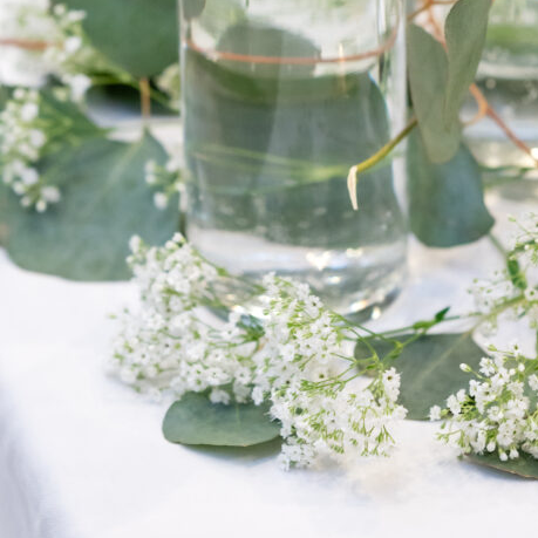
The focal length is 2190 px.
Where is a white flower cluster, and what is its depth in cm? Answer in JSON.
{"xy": [254, 353], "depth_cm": 86.0}
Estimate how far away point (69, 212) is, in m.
0.975
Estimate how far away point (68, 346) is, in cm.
90.2
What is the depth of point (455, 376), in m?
0.869
